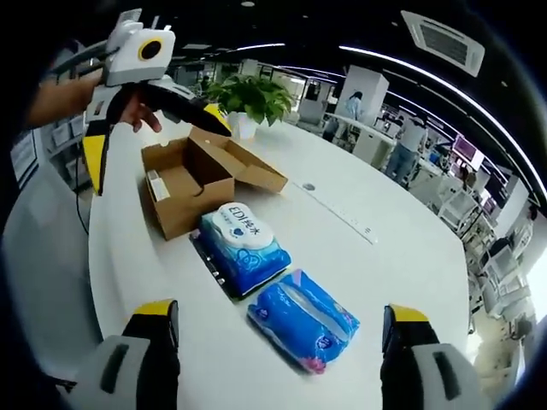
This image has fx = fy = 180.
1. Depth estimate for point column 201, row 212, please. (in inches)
12.1 inches
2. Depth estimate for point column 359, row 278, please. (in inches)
12.7 inches
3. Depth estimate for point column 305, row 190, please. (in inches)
20.1 inches
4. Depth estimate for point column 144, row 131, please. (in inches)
27.5 inches
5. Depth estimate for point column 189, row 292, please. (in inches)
9.2 inches
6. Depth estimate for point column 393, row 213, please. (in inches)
21.7 inches
